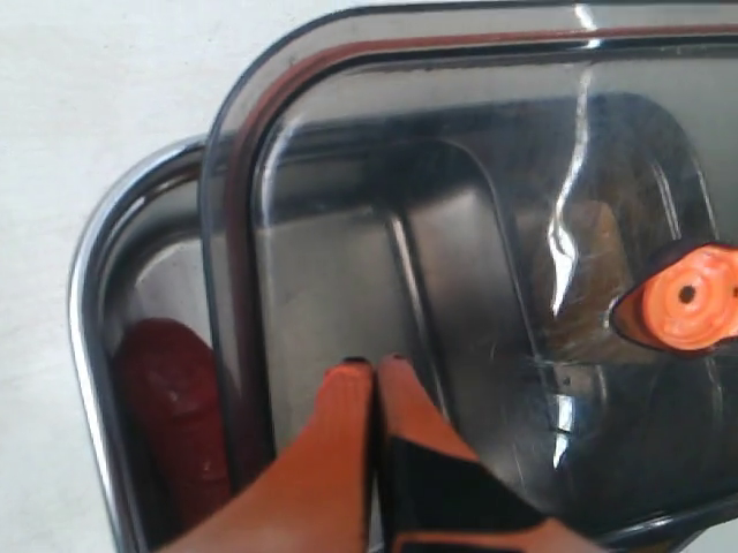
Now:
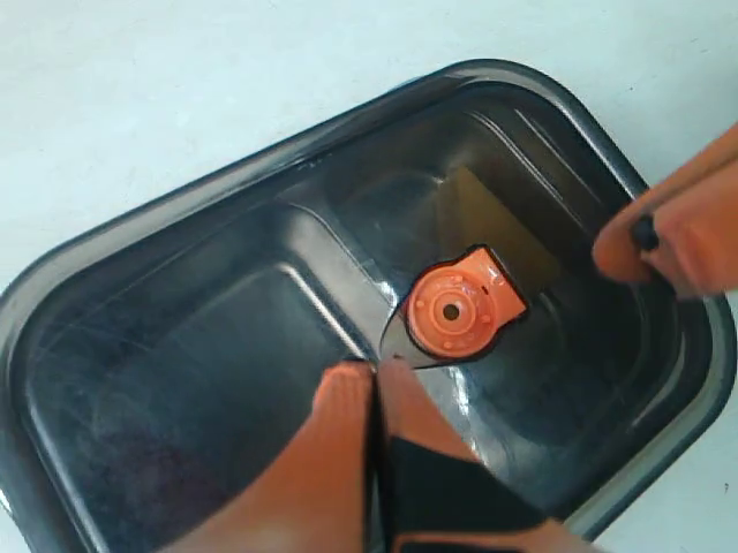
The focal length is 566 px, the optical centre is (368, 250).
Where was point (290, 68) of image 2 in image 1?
out of view
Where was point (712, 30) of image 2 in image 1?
out of view
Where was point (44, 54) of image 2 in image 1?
out of view
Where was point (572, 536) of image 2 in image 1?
on the gripper
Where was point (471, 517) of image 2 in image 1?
on the gripper
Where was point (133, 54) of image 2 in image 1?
out of view
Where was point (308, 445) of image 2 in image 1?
on the gripper
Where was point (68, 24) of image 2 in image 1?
out of view
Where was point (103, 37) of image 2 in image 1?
out of view
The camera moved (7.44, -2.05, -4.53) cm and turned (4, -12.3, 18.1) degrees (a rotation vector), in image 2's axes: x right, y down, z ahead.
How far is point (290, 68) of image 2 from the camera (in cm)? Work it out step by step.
In image 1: out of view, so can't triangulate
Depth by eye ~ 28.4 cm
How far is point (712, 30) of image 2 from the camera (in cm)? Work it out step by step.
In image 1: out of view, so can't triangulate
Depth by eye ~ 35.9 cm
